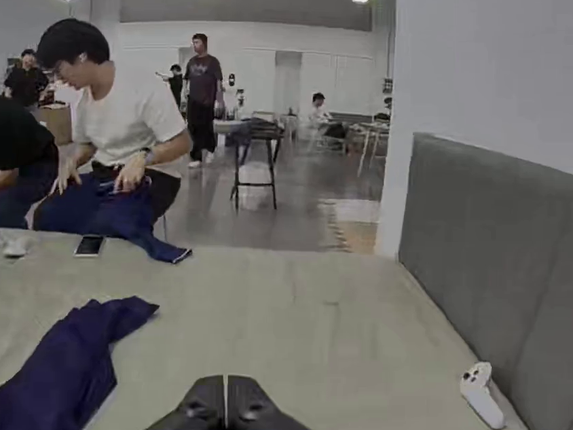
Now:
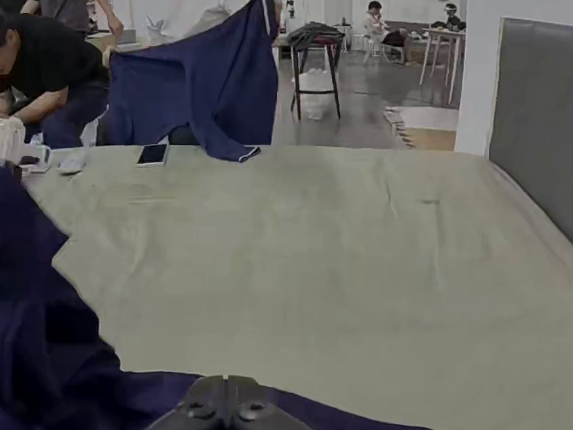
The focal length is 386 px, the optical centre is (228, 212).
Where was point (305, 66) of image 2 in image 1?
[246, 158]
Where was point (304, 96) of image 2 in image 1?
[243, 187]
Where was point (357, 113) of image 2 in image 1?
[294, 203]
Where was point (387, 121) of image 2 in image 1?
[320, 214]
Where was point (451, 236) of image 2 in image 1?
[344, 334]
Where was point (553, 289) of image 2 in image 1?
[433, 379]
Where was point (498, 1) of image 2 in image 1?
[417, 113]
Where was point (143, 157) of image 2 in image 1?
[81, 247]
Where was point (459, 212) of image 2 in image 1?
[356, 312]
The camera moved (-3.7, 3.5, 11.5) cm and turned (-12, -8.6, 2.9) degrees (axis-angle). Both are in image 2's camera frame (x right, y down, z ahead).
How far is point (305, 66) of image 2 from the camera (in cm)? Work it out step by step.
Match in image 1: (246, 158)
Lens distortion: too large to triangulate
Depth ≈ 309.1 cm
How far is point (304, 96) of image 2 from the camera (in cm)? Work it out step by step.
Match in image 1: (243, 187)
Lens distortion: small
With the camera's turn undone = (243, 187) rotated by (12, 8.6, -2.9) degrees = (300, 100)
Disparity in x = 300 - 304 = -4 px, too small to triangulate
Depth ≈ 301.5 cm
